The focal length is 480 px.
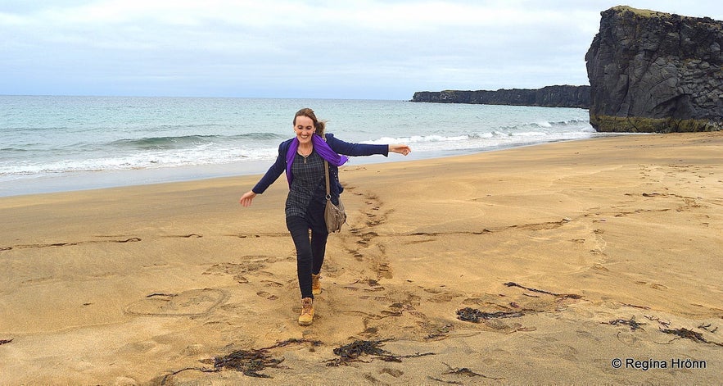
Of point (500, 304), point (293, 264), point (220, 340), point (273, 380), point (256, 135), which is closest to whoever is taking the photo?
point (273, 380)

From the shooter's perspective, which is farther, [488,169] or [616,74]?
[616,74]

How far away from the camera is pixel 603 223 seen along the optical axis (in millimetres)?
6020

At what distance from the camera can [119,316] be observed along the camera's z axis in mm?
3609

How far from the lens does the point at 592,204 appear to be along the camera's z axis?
7.15m

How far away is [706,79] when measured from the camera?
28875 millimetres

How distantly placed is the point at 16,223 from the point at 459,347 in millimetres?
6722

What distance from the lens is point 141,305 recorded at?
382 centimetres

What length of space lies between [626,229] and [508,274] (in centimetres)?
214

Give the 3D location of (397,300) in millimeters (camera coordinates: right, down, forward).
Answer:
(294, 876, 3895)

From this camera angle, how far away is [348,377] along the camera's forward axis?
266 centimetres

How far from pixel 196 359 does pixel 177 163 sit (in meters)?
14.8

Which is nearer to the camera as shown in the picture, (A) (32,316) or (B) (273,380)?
(B) (273,380)

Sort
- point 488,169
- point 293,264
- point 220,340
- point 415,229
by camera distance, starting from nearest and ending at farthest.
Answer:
point 220,340, point 293,264, point 415,229, point 488,169

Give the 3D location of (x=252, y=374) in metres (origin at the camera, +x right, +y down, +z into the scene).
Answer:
(-0.62, 1.03, 2.72)

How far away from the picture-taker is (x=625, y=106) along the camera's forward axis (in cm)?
3234

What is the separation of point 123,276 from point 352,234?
2628 millimetres

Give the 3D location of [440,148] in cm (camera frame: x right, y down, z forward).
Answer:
(375, -211, 2278)

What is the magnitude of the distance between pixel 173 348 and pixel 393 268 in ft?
7.57

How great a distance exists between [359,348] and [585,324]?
5.09 ft

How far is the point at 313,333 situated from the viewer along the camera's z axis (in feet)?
10.9

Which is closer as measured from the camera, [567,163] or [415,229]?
[415,229]

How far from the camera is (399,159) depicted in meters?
17.5
